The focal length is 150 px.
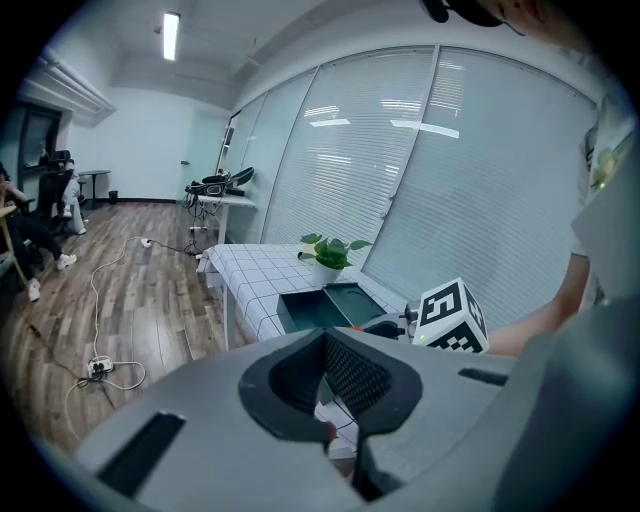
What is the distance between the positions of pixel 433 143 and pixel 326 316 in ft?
2.970

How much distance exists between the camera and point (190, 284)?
45.55 inches

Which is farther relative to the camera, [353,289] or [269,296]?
[353,289]

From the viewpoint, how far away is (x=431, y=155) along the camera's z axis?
1.830 feet

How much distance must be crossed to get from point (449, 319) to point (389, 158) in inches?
33.48

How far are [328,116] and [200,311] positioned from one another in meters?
1.825

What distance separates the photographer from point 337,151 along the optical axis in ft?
2.920

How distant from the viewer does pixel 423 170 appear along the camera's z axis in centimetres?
59.6

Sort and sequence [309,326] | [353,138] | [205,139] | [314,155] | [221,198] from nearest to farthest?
[309,326], [353,138], [314,155], [221,198], [205,139]

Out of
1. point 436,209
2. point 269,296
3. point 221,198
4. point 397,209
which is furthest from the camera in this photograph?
point 221,198

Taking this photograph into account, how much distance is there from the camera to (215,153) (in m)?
2.749

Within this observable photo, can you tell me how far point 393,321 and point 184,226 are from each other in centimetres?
304.9

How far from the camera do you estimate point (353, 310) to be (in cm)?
36.8

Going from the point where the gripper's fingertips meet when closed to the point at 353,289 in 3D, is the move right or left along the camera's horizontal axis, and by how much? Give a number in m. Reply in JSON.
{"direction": "right", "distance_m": 0.090}

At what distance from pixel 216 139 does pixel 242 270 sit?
4.141 metres

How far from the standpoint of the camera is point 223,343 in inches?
33.47

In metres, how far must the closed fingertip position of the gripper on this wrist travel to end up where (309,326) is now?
0.281

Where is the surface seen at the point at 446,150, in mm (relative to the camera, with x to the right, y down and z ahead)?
(591, -498, 509)

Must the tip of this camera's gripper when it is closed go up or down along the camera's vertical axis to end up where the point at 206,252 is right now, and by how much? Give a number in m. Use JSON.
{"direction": "up", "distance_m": 0.064}

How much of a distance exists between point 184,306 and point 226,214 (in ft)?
3.358

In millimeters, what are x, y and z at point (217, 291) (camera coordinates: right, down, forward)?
(-981, 343, 1236)

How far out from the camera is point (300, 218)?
3.776 ft

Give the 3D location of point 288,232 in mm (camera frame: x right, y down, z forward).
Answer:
(-284, -192, 1256)

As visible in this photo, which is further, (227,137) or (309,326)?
(227,137)

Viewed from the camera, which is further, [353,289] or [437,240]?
[437,240]

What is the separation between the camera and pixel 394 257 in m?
0.727

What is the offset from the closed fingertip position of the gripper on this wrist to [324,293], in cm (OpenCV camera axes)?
(-0.1, 5.2, 29.6)
